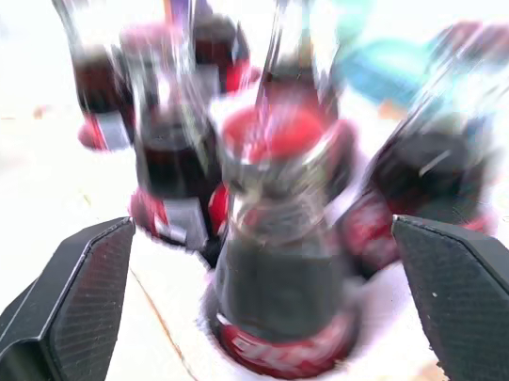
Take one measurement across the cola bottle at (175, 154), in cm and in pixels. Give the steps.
Real size ≈ 10.1 cm
Endpoints: (168, 25), (180, 245)
Size in pixels = √((180 − 168)² + (245 − 25)²) = 220 px
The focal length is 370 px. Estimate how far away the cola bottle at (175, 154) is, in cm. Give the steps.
Depth = focal length × real size ÷ size in pixels = 370 × 10.1 ÷ 220 = 17.0 cm
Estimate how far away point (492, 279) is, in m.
0.066
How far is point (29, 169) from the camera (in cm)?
40.1
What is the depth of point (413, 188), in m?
0.151
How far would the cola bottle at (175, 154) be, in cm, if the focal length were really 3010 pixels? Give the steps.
Depth = focal length × real size ÷ size in pixels = 3010 × 10.1 ÷ 220 = 138.2 cm
